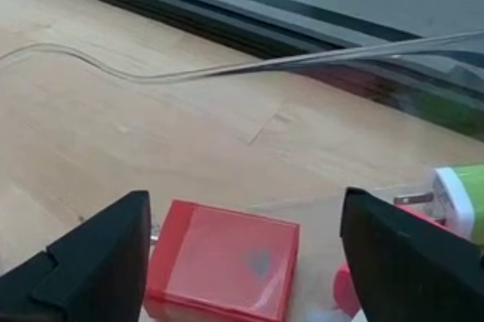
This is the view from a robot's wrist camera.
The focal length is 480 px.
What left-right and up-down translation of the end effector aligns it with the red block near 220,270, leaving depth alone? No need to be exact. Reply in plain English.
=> Move 0 centimeters to the left and 6 centimeters down.
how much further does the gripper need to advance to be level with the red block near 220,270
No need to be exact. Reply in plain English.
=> 6 centimeters in the pointing direction.
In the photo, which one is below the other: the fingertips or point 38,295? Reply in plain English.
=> In the photo, point 38,295 is below the fingertips.
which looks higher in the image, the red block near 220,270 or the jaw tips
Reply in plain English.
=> The jaw tips are higher in the image.
